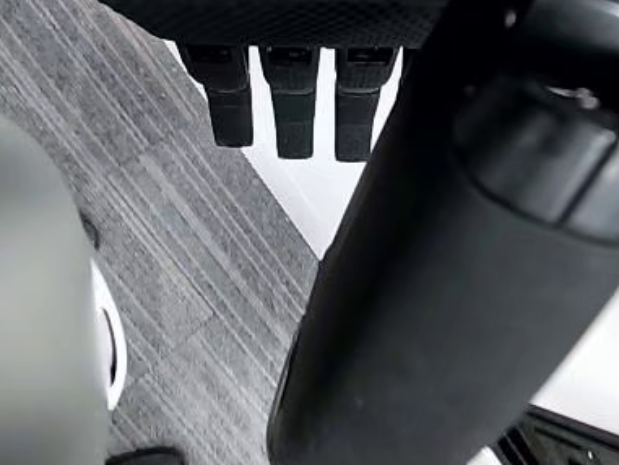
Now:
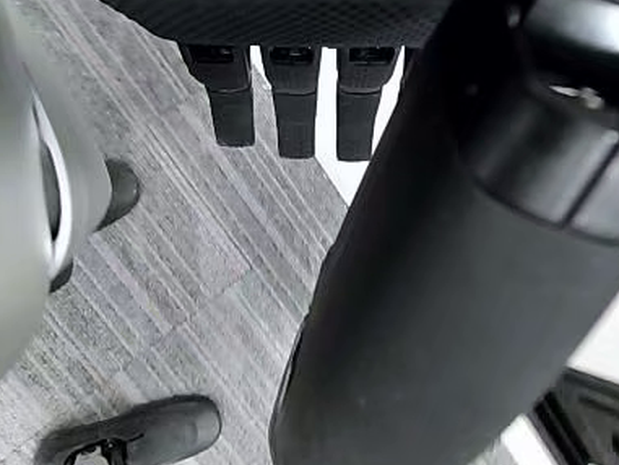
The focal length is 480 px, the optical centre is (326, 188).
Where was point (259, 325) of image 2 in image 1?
[223, 372]
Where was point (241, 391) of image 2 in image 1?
[206, 439]
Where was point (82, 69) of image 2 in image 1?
[36, 121]
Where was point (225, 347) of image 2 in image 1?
[189, 396]
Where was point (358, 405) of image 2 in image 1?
on the gripper
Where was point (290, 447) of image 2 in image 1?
on the gripper
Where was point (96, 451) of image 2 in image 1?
out of view
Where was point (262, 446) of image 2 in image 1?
out of view
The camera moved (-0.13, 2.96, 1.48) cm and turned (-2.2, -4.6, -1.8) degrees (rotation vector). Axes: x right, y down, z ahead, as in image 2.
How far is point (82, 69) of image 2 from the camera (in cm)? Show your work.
Same point in image 1: (36, 121)
Lens distortion: small
With the camera's turn undone = (36, 121) rotated by (2.2, 4.6, 1.8) degrees = (87, 97)
Disparity in y = 97 - 69 = 28 px
Pixels from centre = 97 - 188 = -91 px
Depth = (focal length · move down - pixels from centre · move ahead) / disparity = (480 · 2.96 - (-91) · 1.48) / 28 = (1420.8 - (-134.68)) / 28 = 1555.48 / 28 = 55.6 cm
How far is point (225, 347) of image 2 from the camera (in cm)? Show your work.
Same point in image 1: (189, 396)
Lens distortion: small
With the camera's turn undone = (189, 396) rotated by (2.2, 4.6, 1.8) degrees = (226, 367)
Disparity in y = 367 - 347 = 20 px
Pixels from centre = 367 - 188 = 179 px
Depth = (focal length · move down - pixels from centre · move ahead) / disparity = (480 · 2.96 - 179 · 1.48) / 20 = (1420.8 - 264.92) / 20 = 1155.88 / 20 = 57.8 cm
